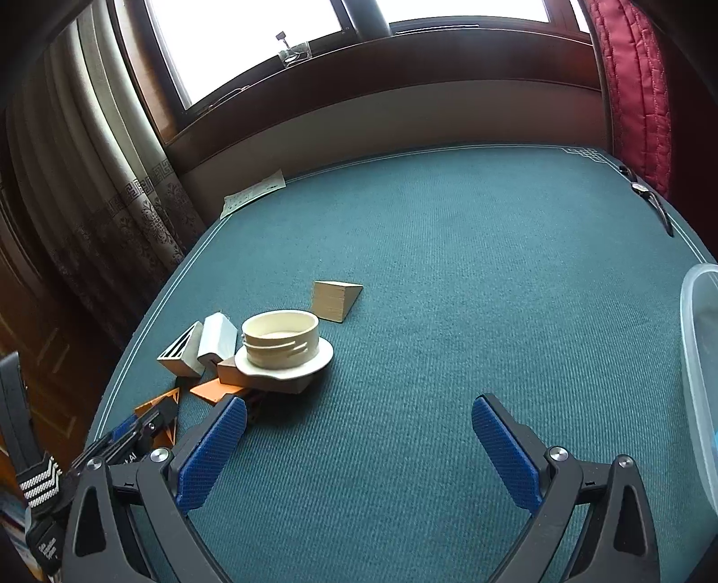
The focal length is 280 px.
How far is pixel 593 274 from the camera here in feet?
0.53

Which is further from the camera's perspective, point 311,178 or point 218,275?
point 311,178

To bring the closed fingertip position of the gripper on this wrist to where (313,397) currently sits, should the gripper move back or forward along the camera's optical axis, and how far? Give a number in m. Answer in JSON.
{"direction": "forward", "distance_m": 0.041}

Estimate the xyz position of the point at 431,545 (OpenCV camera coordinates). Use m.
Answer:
(0.034, 0.111, 0.095)

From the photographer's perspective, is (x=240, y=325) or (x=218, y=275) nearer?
(x=240, y=325)

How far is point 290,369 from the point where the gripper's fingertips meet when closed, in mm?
49

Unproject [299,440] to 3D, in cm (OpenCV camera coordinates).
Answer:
(-3.7, 7.6, 15.3)

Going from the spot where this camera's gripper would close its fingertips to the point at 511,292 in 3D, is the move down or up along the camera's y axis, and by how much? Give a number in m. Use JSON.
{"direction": "up", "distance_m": 0.052}

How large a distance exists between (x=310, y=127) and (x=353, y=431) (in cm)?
56.0

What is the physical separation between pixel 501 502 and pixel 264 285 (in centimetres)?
26.7

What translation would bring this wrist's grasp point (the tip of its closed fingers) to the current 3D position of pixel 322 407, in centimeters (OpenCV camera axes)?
(-2.5, 2.1, 3.5)

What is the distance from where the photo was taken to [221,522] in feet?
0.40

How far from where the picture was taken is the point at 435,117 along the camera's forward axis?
41.0 centimetres

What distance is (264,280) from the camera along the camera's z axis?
276 mm

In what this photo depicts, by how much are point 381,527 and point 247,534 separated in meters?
0.08

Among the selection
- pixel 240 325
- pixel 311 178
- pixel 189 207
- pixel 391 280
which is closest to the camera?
pixel 391 280

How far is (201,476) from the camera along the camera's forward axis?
0.07 metres

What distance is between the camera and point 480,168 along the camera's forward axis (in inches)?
12.45

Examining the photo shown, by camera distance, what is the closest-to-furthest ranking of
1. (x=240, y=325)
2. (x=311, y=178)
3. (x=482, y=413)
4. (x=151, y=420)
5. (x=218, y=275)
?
(x=482, y=413) → (x=151, y=420) → (x=240, y=325) → (x=218, y=275) → (x=311, y=178)

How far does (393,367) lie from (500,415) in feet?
0.29

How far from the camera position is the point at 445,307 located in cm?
18.7

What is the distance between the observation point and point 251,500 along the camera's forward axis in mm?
131

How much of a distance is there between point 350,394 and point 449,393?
0.06 metres

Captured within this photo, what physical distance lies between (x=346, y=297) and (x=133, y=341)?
332mm

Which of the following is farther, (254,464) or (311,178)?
(311,178)

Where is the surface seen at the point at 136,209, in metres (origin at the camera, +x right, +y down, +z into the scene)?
(-0.578, -0.271, 0.495)

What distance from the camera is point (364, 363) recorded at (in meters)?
0.18
